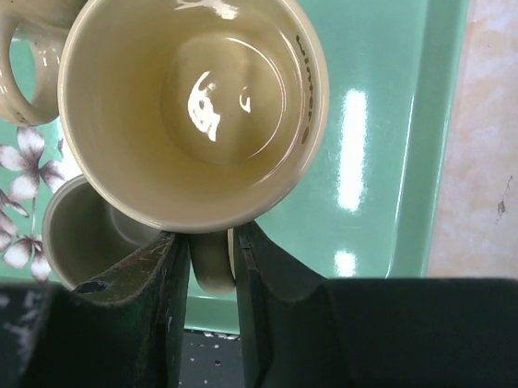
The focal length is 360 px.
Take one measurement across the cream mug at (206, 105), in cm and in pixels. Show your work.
Actual size ≈ 7.8 cm
Opposite edges: (88, 0), (295, 184)
Size in the image = sqrt((295 - 88)^2 + (184 - 0)^2) = 277 px
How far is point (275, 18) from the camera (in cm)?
10.8
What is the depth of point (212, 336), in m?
0.227
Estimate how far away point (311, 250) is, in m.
0.207
